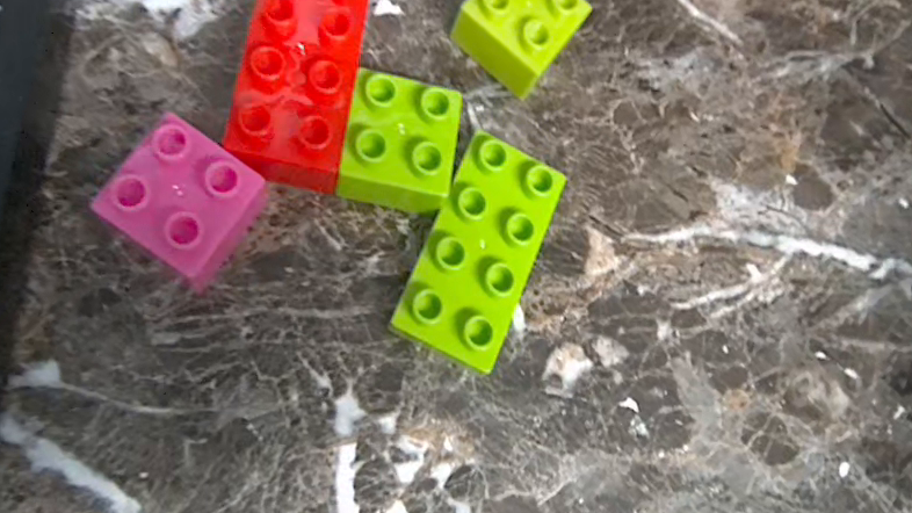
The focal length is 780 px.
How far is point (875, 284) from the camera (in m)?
0.273
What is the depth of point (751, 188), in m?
0.271
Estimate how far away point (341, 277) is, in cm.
22.9
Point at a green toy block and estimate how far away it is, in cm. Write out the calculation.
Position in the image: (491, 228)
Opposite edges: (440, 349), (524, 154)
Span in pixels = √((524 - 440)² + (349 - 154)²) = 212 px
Real span ≈ 6.2 cm
Distance from the camera = focal length · real span / span in pixels = 780 · 6.2 / 212 = 22.8 cm
